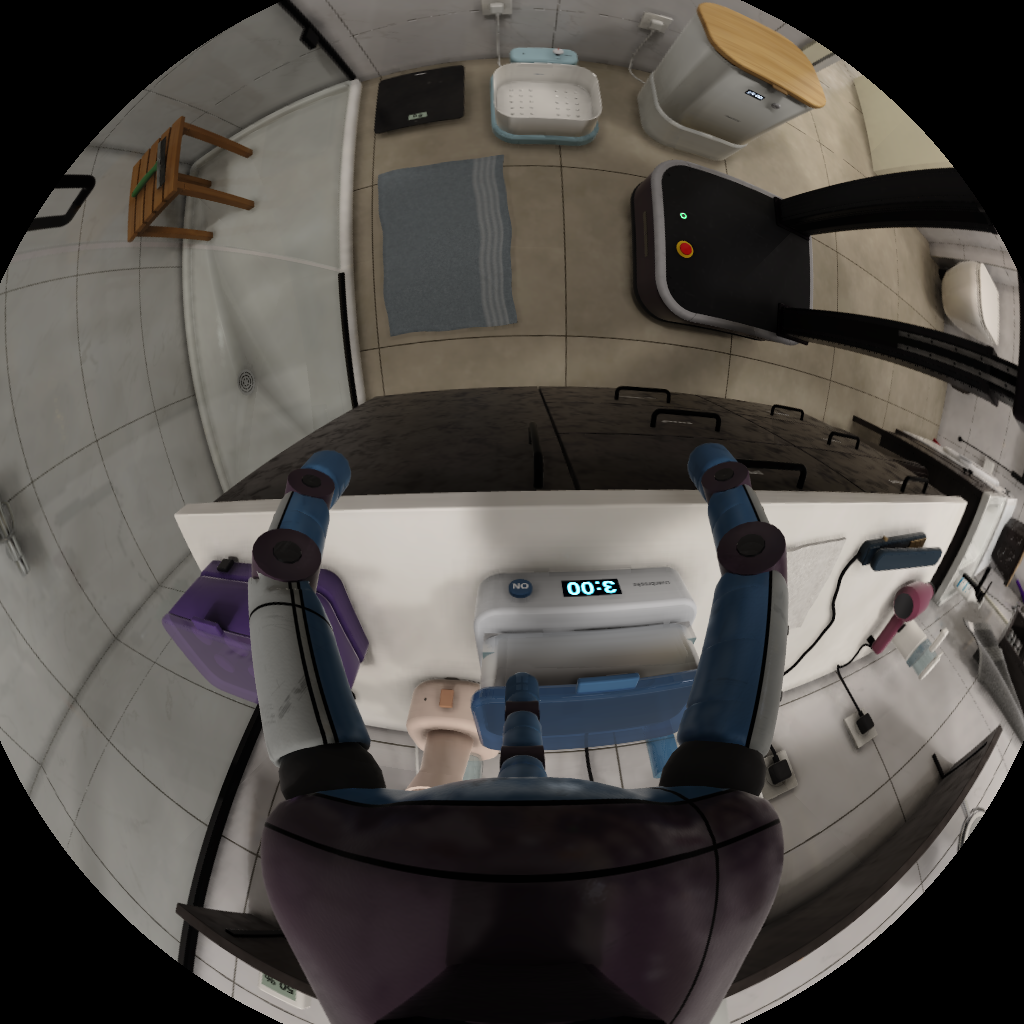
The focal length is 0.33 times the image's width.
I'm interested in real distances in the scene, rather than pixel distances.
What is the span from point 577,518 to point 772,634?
0.739 feet

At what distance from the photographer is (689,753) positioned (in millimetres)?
39

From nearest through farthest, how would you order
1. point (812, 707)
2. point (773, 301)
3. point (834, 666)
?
point (812, 707), point (834, 666), point (773, 301)

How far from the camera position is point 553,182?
0.672 m

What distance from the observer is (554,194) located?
0.695 metres

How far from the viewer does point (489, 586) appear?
286 mm

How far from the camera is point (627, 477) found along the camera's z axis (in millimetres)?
364

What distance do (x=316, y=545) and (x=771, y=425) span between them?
908 mm

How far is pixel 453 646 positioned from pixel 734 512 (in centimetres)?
34.4

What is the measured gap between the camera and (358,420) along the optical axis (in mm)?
668

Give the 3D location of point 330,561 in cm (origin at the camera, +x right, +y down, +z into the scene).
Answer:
(-18.0, 4.9, 30.0)

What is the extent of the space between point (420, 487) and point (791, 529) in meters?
0.408

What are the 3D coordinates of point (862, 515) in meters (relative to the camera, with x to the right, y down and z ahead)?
(0.448, 0.004, 0.265)

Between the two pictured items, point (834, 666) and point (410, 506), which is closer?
point (410, 506)

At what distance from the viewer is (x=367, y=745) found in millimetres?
47

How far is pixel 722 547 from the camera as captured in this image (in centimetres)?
6.9

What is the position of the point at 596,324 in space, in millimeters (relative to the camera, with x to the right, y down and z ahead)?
(261, -579, 912)

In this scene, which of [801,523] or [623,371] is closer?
[801,523]

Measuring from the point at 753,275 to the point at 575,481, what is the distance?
865 mm

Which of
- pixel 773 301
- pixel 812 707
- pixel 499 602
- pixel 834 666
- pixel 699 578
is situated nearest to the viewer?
pixel 499 602

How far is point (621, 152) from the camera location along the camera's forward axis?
1.931ft

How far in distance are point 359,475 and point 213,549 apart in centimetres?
22.0

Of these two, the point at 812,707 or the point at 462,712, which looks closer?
the point at 462,712
